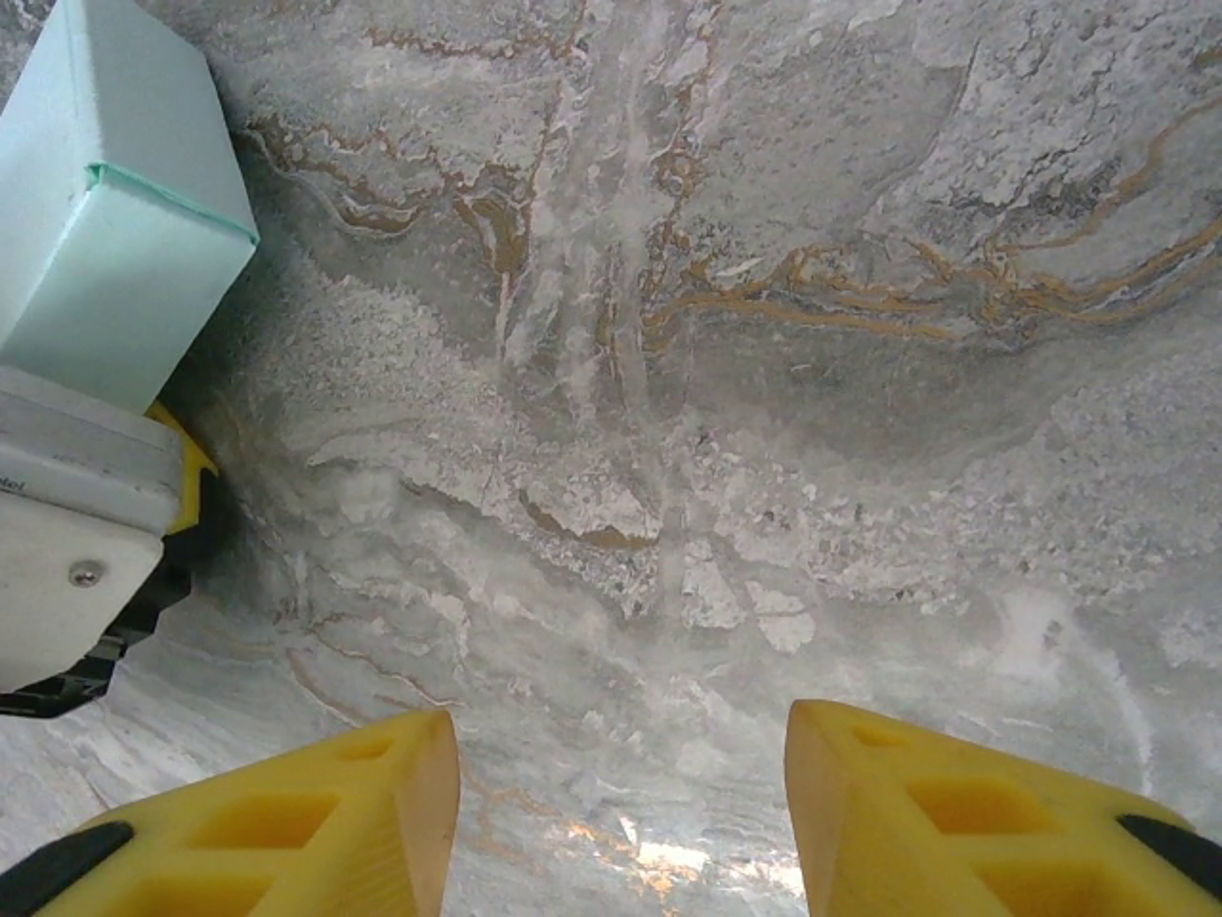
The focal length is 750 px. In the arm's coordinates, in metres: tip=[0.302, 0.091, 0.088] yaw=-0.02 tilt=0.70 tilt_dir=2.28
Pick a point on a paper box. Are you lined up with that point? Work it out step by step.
Paper box: pixel (117, 211)
Where the gripper would land if lowered straight down: (791, 642)
Offset right in the picture: about -0.145 m
Offset up in the picture: about 0.102 m
Picture right, in the arm's axes = (cos(yaw), sin(yaw)) = (cos(-0.02), sin(-0.02)) = (1.000, -0.020)
Picture up, in the arm's axes = (-sin(yaw), cos(yaw)) = (0.020, 1.000)
Move = offset right * picture right + offset up * picture up = -0.145 * (1.000, -0.020) + 0.102 * (0.020, 1.000) = (-0.143, 0.105) m
Goal = tip + move = (0.302, 0.091) + (-0.143, 0.105) = (0.159, 0.196) m
Distance to move = sqrt((-0.143)^2 + 0.105^2) = 0.177 m
Lined up (within 0.02 m)? 0.177 >= 0.02, so no
